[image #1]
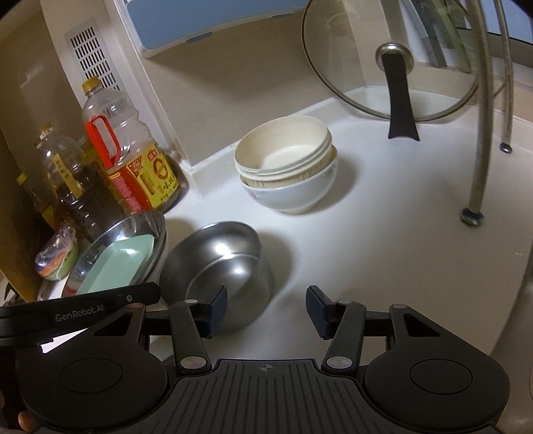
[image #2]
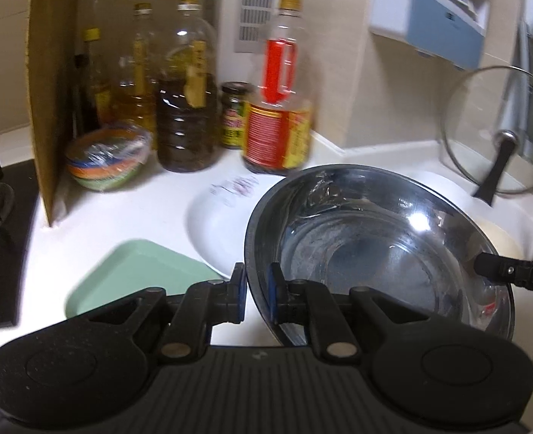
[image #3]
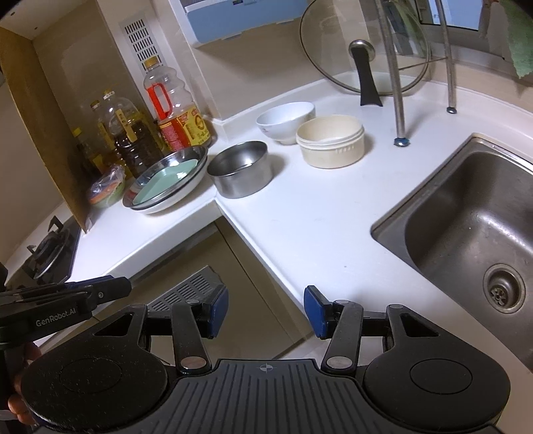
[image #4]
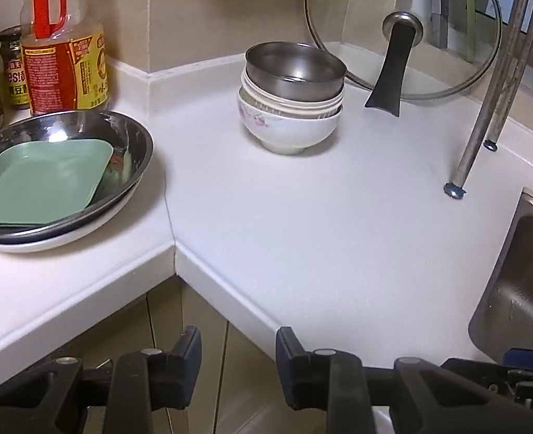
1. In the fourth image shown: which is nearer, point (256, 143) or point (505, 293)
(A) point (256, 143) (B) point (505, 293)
A
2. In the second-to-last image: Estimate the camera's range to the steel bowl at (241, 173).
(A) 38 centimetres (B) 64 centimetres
A
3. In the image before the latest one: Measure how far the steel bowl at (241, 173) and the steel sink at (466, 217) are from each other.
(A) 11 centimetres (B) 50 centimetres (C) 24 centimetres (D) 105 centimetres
B
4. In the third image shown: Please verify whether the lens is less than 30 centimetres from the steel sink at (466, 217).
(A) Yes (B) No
B
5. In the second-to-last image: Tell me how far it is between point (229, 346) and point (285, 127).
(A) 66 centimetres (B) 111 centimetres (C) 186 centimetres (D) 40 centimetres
A
